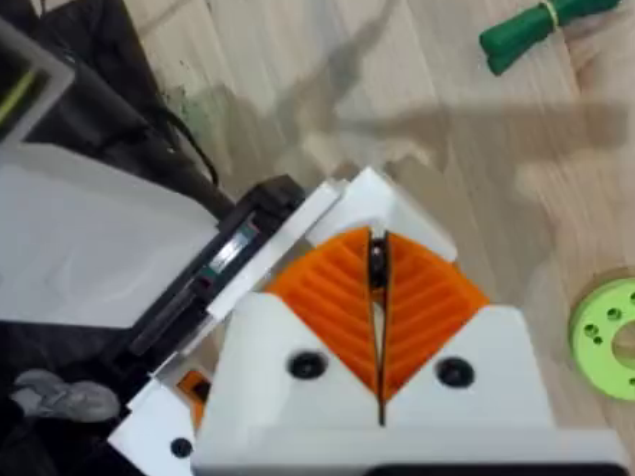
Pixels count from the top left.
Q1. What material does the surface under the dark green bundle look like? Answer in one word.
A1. Wood

Q2. I'd like the distance from the camera to the spot at pixel (547, 144).
A2. It's roughly 373 mm from the lens.

Q3. How distant is the spot at pixel (249, 117) from the spot at pixel (536, 330)?
A3. The distance is about 282 mm.

Q4. Quick one: depth of the green vegetable at pixel (553, 16)?
A4. Approximately 329 mm.

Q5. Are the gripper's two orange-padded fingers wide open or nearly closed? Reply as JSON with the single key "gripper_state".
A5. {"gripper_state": "nearly closed"}

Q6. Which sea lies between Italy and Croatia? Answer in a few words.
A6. the Adriatic Sea

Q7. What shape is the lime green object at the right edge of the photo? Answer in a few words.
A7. a round ring with holes

Q8. Is the camera more than 100 mm away from the spot at pixel (104, 308)? Yes or no?
A8. Yes.

